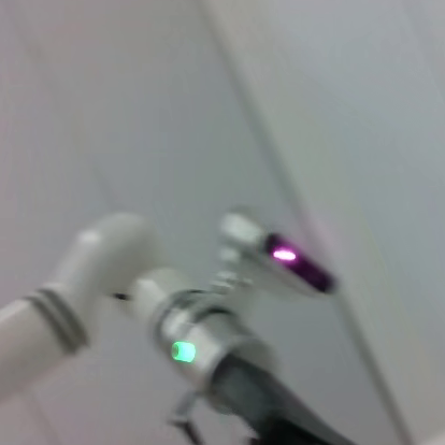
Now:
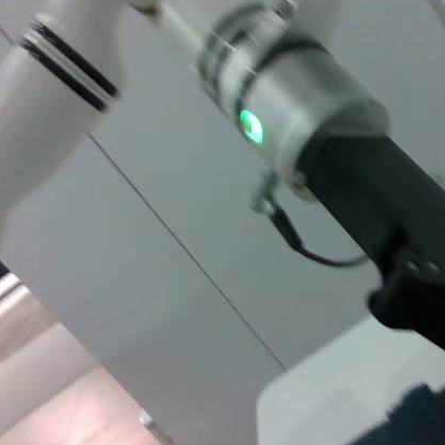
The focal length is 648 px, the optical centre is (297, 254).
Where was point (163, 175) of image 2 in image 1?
[55, 374]
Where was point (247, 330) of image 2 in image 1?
out of view
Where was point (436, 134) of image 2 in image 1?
[317, 372]
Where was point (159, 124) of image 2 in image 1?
hidden
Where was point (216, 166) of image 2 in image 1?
[110, 371]
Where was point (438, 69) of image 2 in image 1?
[324, 316]
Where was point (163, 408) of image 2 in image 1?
out of view
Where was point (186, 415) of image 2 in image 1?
out of view
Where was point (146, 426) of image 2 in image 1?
out of view
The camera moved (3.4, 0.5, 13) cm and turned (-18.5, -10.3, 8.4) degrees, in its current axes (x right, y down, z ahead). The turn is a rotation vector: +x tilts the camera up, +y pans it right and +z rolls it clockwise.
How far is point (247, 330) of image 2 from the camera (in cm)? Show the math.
Same point in image 1: out of view, so can't triangulate
Estimated depth ~ 157.3 cm
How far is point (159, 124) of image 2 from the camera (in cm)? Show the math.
Same point in image 1: hidden, so can't triangulate
Estimated depth ~ 135.8 cm
